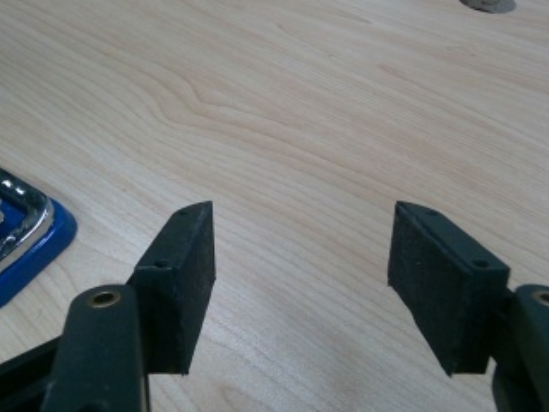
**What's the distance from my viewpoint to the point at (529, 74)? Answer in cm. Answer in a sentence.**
Its depth is about 25.9 centimetres.

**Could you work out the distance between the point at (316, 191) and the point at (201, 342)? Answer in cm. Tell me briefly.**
Best guess: 9.0 centimetres.

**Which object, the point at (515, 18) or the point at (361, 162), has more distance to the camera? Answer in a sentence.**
The point at (515, 18) is further away.

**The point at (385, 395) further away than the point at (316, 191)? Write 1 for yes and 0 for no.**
0

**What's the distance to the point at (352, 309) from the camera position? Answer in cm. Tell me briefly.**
Roughly 15.1 centimetres.

